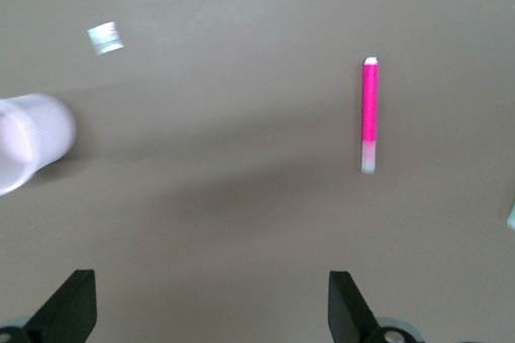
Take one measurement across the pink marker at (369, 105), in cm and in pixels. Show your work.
Real size ≈ 13.5 cm
Opposite edges: (367, 172), (371, 57)
Size in the image = √((371 - 367)² + (172 - 57)²) = 115 px
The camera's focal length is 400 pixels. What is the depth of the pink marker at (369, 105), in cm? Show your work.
Distance = focal length · real size / size in the image = 400 · 13.5 / 115 = 47.0 cm
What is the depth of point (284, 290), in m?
0.494
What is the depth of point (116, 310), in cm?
48.8
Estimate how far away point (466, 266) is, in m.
0.500
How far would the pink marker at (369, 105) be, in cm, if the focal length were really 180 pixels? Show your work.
Distance = focal length · real size / size in the image = 180 · 13.5 / 115 = 21.1 cm
